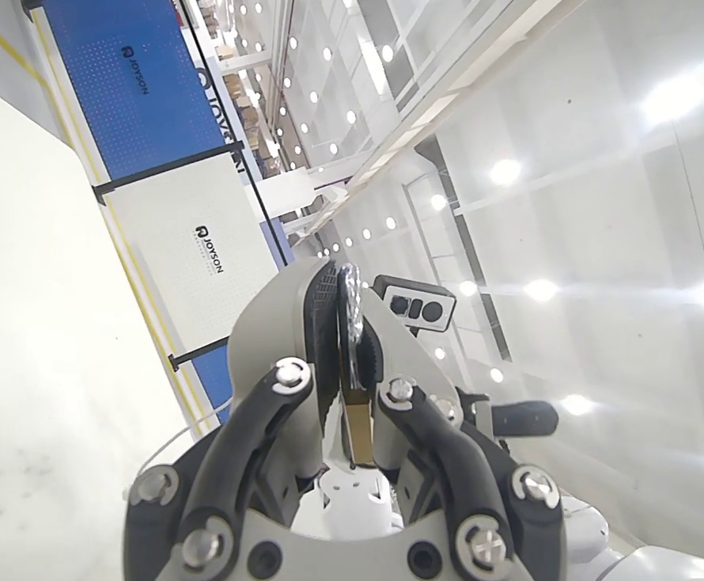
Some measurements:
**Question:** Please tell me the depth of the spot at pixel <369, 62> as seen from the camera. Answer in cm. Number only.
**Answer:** 588.5

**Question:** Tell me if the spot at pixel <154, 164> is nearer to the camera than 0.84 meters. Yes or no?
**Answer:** No.

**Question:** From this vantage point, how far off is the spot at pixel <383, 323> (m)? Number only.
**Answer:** 0.148

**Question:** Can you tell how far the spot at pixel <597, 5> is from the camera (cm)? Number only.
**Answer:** 293.6

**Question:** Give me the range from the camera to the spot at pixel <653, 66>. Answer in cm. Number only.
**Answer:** 276.1

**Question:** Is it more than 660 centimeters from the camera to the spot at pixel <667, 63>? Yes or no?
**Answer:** No.

